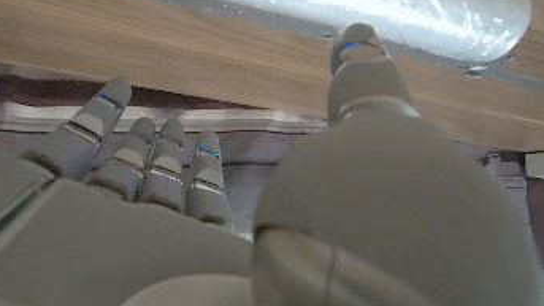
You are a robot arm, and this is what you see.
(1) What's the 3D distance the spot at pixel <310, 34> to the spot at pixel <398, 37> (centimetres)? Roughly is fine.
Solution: 11cm
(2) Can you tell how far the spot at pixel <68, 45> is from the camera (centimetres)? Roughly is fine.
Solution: 33cm
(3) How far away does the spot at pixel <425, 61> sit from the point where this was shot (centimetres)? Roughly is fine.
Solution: 35cm
